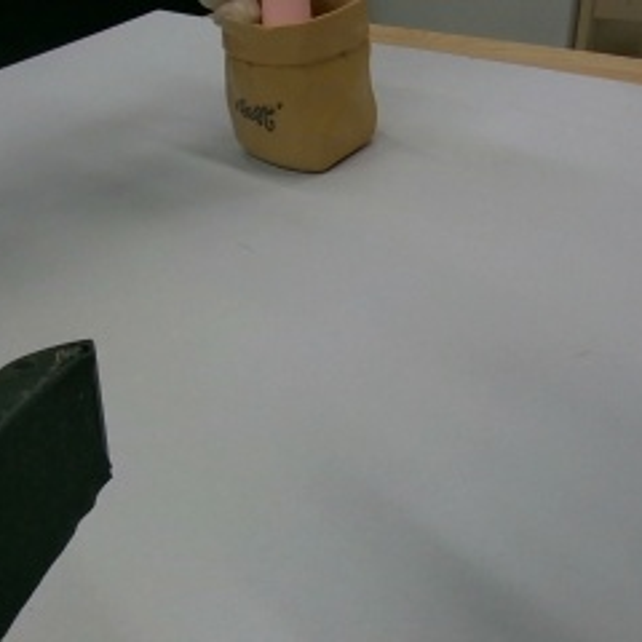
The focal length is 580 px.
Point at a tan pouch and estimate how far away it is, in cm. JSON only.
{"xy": [298, 68], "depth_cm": 27.9}
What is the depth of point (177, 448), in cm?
19.1
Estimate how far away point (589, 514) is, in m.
0.15
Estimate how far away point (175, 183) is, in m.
0.33
